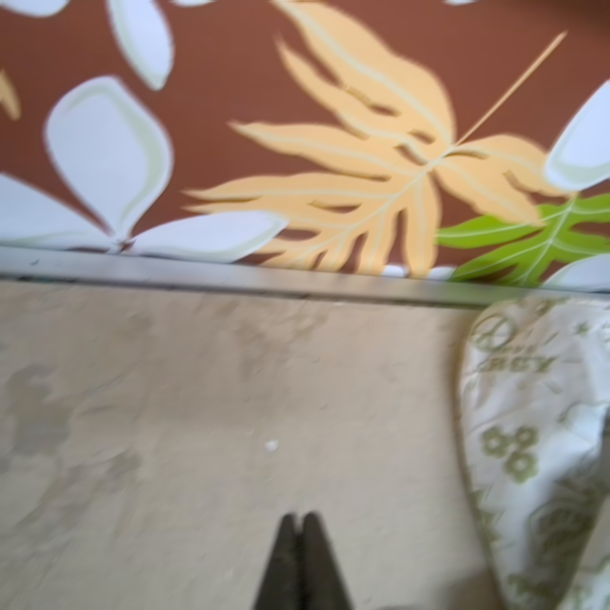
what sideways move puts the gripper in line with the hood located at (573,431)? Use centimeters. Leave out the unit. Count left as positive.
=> -15.5
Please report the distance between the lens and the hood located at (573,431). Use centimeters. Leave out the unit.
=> 20.8
